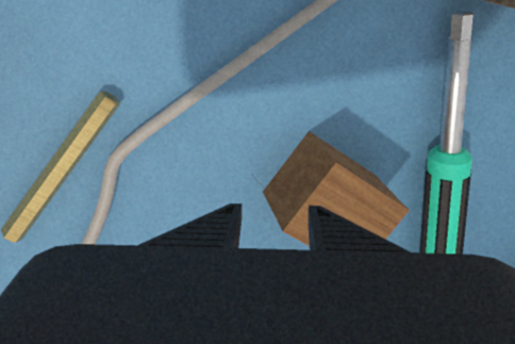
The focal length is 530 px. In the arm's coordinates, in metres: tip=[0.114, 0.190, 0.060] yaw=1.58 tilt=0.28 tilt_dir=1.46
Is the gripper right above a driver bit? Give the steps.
Driver bit: at (60, 166)
Spot straight below the gripper: (231, 126)
Error right in the picture ≈ -0.062 m
Error up in the picture ≈ -0.006 m
Picture right, in the arm's axes = (cos(yaw), sin(yaw)) = (cos(1.58), sin(1.58)) = (-0.009, 1.000)
Picture up, in the arm's axes = (-sin(yaw), cos(yaw)) = (-1.000, -0.009)
Move = error right × picture right + error up × picture up = -0.062 × (-0.009, 1.000) + (-0.006) × (-1.000, -0.009) = (0.007, -0.062) m
Target = tip + move = (0.114, 0.190) + (0.007, -0.062) = (0.121, 0.128) m
Distance to move = √(0.007² + (-0.062)²) = 0.062 m
Lined up (within 0.02 m)? 0.062 ≥ 0.02, so no
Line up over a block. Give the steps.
Block: at (330, 189)
Spot straight below the gripper: (231, 126)
Error right in the picture ≈ 0.030 m
Error up in the picture ≈ -0.014 m
Picture right, in the arm's axes = (cos(yaw), sin(yaw)) = (cos(1.58), sin(1.58)) = (-0.009, 1.000)
Picture up, in the arm's axes = (-sin(yaw), cos(yaw)) = (-1.000, -0.009)
Move = error right × picture right + error up × picture up = 0.030 × (-0.009, 1.000) + (-0.014) × (-1.000, -0.009) = (0.014, 0.030) m
Target = tip + move = (0.114, 0.190) + (0.014, 0.030) = (0.128, 0.220) m
Distance to move = √(0.014² + 0.030²) = 0.033 m
Lined up already (within 0.02 m)? 0.033 ≥ 0.02, so no
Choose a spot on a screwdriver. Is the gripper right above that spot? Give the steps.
Screwdriver: at (449, 154)
Spot straight below the gripper: (231, 126)
Error right in the picture ≈ 0.087 m
Error up in the picture ≈ -0.014 m
Picture right, in the arm's axes = (cos(yaw), sin(yaw)) = (cos(1.58), sin(1.58)) = (-0.009, 1.000)
Picture up, in the arm's axes = (-sin(yaw), cos(yaw)) = (-1.000, -0.009)
Move = error right × picture right + error up × picture up = 0.087 × (-0.009, 1.000) + (-0.014) × (-1.000, -0.009) = (0.013, 0.087) m
Target = tip + move = (0.114, 0.190) + (0.013, 0.087) = (0.127, 0.277) m
Distance to move = √(0.013² + 0.087²) = 0.088 m
Lined up (within 0.02 m)? 0.088 ≥ 0.02, so no
